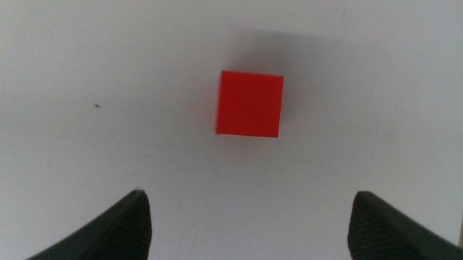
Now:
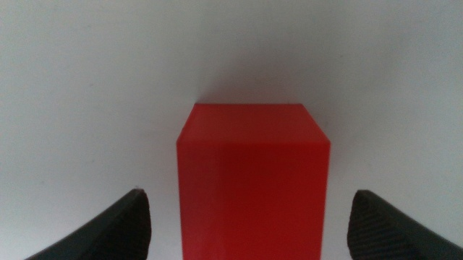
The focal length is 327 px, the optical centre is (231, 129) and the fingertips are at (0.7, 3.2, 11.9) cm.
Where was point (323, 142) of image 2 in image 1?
[279, 76]
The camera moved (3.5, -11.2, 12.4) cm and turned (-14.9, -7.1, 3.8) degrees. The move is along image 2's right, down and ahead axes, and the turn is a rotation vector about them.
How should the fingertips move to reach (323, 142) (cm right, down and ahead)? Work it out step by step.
In image 1: (279, 76)
Lens distortion: small
Corrected for the turn = (279, 76) rotated by (14.9, 7.1, -3.8) degrees = (320, -25)
Parallax in y = -25 - 142 = -167 px
Pixels from centre = -25 - 129 = -154 px
Depth = (focal length * move down - pixels from centre * move ahead) / parallax = (327 * (-11.2) - (-154) * 12.4) / (-167) = (-3662.4 - (-1909.6)) / (-167) = -1752.8 / (-167) = 10.5 cm
Right of the camera = (x - centre x) * depth / focal length = (323 - 231) * 10.5 / 327 = 3.0 cm
Down from the camera = (y - centre y) * depth / focal length = (142 - 129) * 10.5 / 327 = 0.4 cm
Offset = (right, down, depth) - fingertips = (3.0, 0.4, 10.5) - (0.7, 3.2, 11.9) = (2.3, -2.8, -1.4) cm
Between the fingers? no
